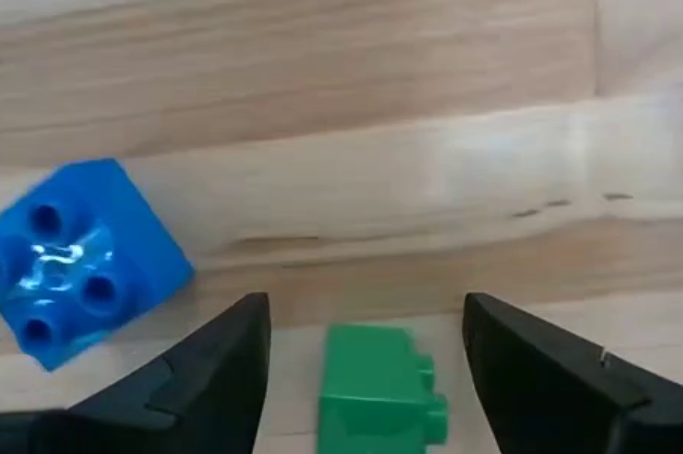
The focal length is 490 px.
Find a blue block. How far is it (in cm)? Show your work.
Position in the image: (73, 262)
Opposite edges: (24, 196), (119, 325)
Size in pixels = √((119 - 24)² + (325 - 196)²) = 160 px
Physical size ≈ 3.1 cm
Distance from the camera = focal length · physical size / size in pixels = 490 · 3.1 / 160 = 9.5 cm
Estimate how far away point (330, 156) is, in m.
0.110
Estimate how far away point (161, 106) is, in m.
0.109
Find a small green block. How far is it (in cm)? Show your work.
Position in the image: (383, 416)
Opposite edges: (319, 411), (446, 418)
Size in pixels = √((446 - 319)² + (418 - 411)²) = 127 px
Physical size ≈ 2.3 cm
Distance from the camera = focal length · physical size / size in pixels = 490 · 2.3 / 127 = 8.9 cm
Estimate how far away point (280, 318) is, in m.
0.118
